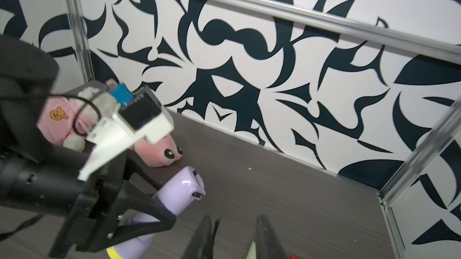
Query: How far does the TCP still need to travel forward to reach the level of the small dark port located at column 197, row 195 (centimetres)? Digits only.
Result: 11.0
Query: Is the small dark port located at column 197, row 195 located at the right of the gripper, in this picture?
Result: no
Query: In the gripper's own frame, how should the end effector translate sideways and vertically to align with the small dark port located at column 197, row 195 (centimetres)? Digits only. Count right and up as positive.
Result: (-5.0, -10.6)
